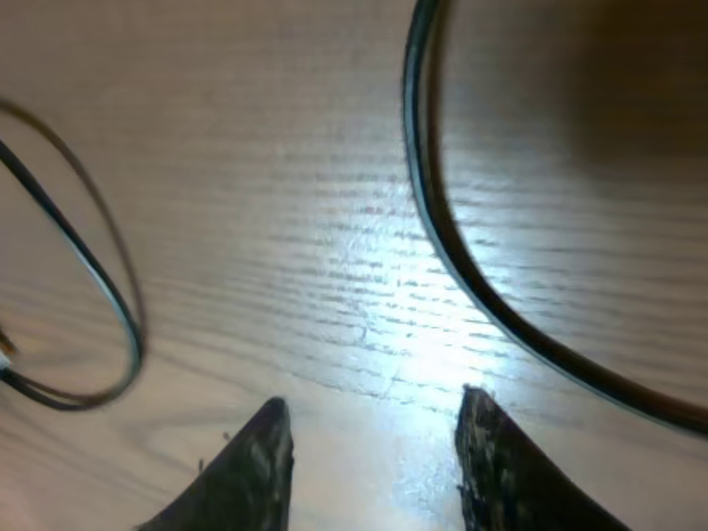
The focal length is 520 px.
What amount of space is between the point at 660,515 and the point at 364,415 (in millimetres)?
98

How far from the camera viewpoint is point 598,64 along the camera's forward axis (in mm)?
113

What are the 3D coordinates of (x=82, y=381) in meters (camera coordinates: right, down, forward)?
(-0.128, 0.055, 0.245)

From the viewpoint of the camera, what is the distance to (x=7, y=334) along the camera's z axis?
0.824ft

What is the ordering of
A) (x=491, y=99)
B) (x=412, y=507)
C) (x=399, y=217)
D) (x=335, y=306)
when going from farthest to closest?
(x=412, y=507) > (x=335, y=306) > (x=399, y=217) > (x=491, y=99)

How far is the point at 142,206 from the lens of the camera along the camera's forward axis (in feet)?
0.598

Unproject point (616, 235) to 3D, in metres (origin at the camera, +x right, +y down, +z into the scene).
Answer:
(0.066, -0.008, 0.128)

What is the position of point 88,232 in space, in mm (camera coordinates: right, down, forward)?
(-101, -13, 198)

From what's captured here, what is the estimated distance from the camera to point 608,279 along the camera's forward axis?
133 millimetres

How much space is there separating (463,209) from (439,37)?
44mm

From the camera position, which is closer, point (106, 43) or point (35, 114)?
point (106, 43)

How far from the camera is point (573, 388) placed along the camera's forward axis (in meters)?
0.151

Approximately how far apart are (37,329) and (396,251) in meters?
0.183

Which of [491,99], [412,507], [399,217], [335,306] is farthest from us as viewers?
[412,507]

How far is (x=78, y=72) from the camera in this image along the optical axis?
0.549ft

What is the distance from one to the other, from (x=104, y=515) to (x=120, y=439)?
0.253 ft

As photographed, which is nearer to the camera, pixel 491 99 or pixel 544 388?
pixel 491 99

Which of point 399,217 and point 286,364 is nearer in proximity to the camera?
point 399,217

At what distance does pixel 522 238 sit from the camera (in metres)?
0.137

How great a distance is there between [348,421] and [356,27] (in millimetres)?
133

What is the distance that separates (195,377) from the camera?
213mm

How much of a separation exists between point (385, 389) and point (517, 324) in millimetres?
53

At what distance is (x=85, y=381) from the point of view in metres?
0.244
